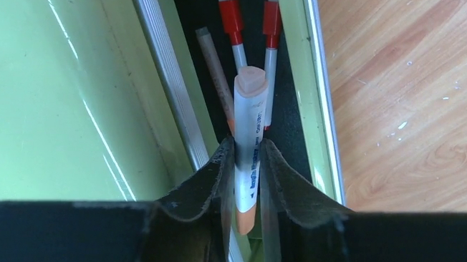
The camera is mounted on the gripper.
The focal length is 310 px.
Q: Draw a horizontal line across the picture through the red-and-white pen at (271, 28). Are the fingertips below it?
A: yes
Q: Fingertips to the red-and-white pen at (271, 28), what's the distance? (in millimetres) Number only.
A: 111
